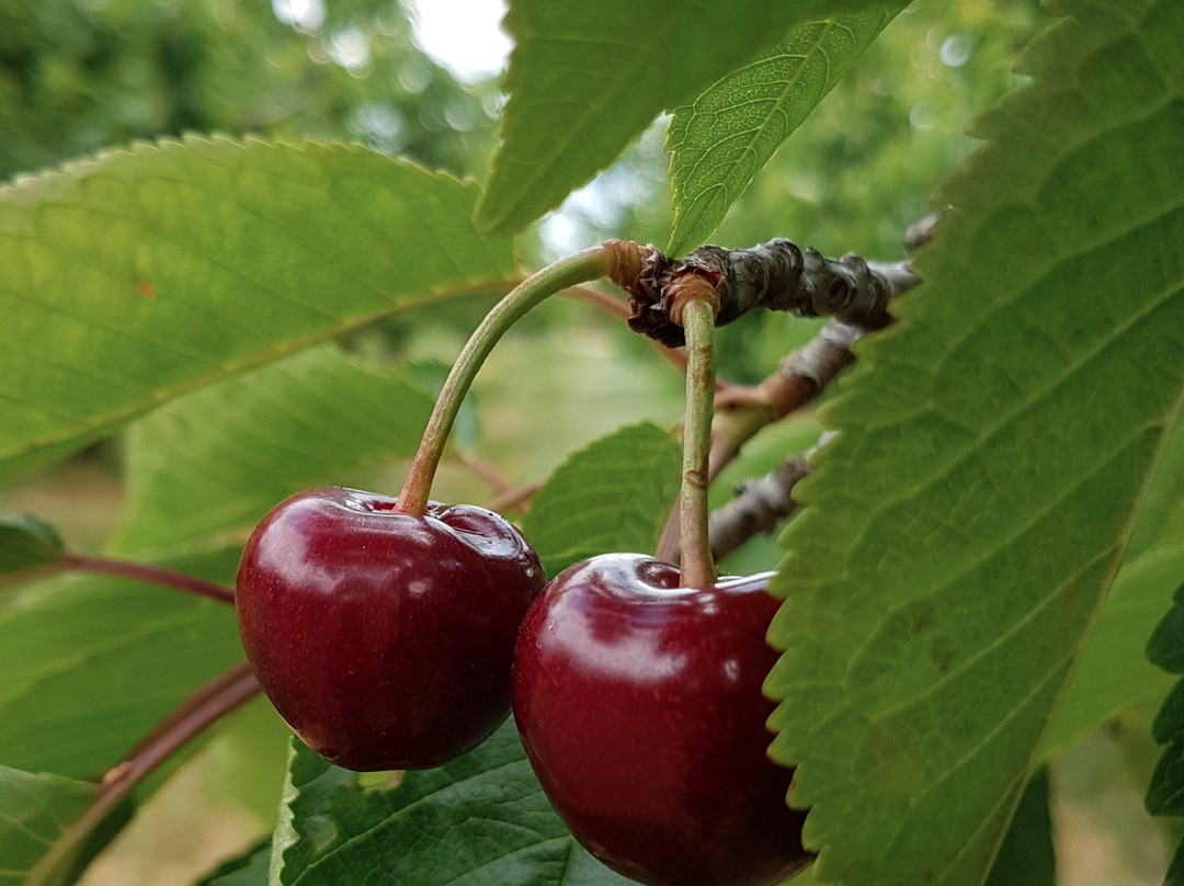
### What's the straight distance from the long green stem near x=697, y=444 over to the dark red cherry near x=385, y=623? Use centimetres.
2.9 centimetres.

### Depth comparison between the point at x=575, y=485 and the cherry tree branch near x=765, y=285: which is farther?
The point at x=575, y=485.

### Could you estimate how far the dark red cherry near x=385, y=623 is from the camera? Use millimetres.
129 millimetres.

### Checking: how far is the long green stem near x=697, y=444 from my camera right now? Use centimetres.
13.2 centimetres.

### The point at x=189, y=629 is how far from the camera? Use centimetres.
21.6 centimetres.

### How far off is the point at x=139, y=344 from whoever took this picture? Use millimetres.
191 millimetres.

